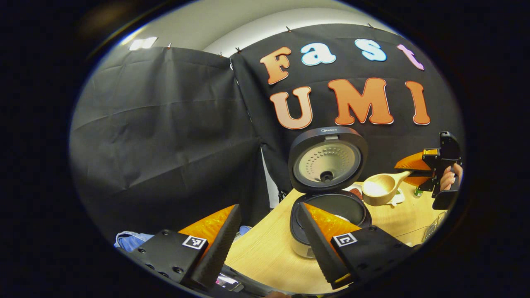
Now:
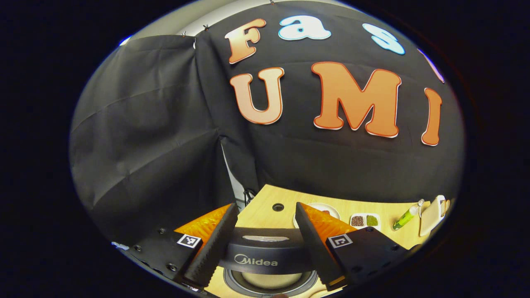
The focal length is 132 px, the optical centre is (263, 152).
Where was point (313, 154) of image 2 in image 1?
hidden
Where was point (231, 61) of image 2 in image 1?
[269, 82]
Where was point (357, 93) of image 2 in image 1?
[359, 97]
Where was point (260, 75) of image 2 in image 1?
[294, 92]
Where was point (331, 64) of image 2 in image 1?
[339, 81]
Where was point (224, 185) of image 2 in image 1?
[261, 187]
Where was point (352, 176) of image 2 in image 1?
[369, 158]
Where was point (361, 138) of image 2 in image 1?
[368, 128]
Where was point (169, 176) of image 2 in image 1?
[222, 169]
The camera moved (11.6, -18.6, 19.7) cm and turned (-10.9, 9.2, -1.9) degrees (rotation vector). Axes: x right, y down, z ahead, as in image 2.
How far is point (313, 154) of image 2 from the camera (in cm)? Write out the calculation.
Same point in image 1: hidden, so can't triangulate
Depth by eye ≈ 58.0 cm
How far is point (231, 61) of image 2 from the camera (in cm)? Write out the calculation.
Same point in image 1: (269, 82)
Lens distortion: too large to triangulate
Depth by eye ≈ 58.5 cm
